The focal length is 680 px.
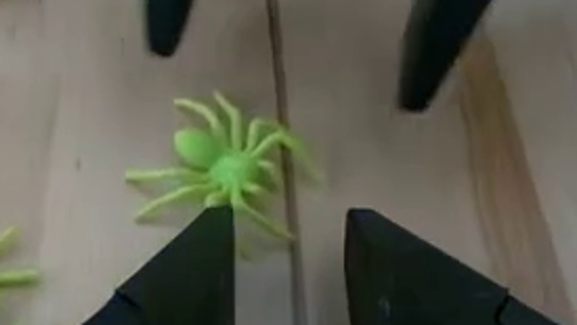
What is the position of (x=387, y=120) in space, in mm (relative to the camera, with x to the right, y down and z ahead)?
(18, -8, 131)

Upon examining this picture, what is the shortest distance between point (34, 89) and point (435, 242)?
79 mm

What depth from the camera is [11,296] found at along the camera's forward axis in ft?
0.349

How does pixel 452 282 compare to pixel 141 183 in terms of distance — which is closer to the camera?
pixel 452 282

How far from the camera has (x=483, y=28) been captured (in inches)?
5.71

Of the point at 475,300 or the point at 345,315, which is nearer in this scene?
the point at 475,300

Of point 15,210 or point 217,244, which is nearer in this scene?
point 217,244

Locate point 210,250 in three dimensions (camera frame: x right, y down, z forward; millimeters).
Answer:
(-10, 11, 88)

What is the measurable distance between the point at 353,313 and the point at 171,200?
3.7 centimetres

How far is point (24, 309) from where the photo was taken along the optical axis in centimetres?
10.5

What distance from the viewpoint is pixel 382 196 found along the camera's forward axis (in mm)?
122

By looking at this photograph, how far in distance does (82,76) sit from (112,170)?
22 mm

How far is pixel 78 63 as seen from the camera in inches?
5.14

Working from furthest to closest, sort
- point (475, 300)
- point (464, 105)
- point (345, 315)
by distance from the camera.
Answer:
point (464, 105), point (345, 315), point (475, 300)

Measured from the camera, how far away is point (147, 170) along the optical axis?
11.9 cm

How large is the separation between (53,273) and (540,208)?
0.276ft

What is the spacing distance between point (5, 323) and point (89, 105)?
43mm

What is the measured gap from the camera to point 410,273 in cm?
8.3

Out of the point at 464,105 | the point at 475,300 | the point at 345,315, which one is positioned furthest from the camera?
the point at 464,105

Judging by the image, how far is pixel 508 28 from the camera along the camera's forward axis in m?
0.146

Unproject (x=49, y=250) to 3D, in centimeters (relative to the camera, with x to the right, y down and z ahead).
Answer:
(-4.0, 1.5, 11.1)

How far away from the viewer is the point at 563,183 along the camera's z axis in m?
0.127
